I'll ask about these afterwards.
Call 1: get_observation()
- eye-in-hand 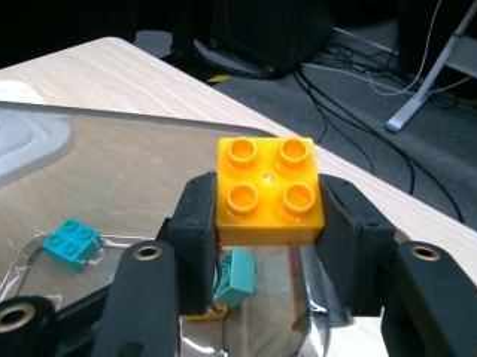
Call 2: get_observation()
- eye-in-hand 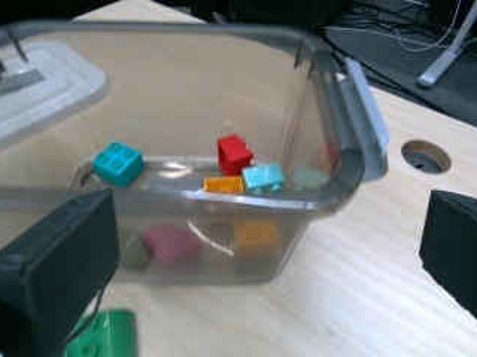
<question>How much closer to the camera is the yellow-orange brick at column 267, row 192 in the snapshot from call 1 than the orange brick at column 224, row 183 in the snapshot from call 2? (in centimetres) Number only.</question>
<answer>17.6</answer>
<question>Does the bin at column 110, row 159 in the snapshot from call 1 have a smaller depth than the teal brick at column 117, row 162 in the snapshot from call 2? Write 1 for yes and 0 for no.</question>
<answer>1</answer>
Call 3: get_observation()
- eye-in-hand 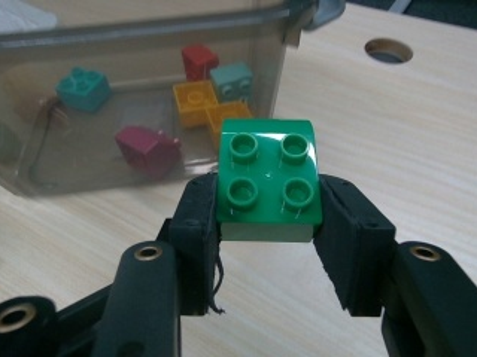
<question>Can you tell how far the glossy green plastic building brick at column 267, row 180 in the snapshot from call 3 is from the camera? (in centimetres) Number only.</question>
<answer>10.0</answer>
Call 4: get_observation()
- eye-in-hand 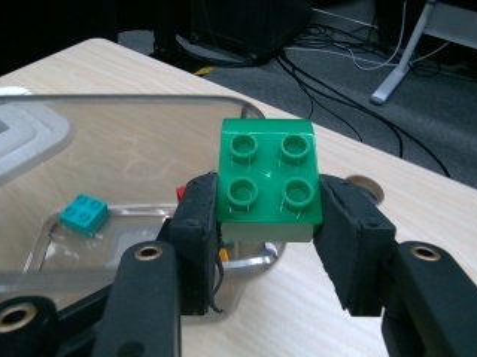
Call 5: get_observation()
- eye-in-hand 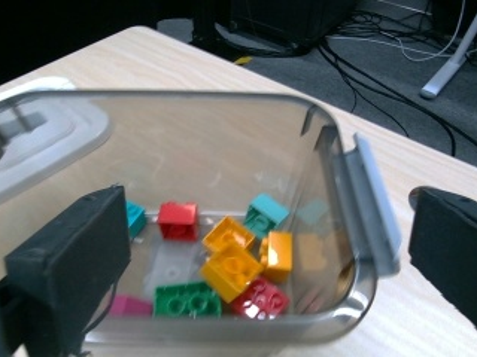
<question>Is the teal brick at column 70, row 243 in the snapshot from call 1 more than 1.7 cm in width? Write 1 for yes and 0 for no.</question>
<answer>1</answer>
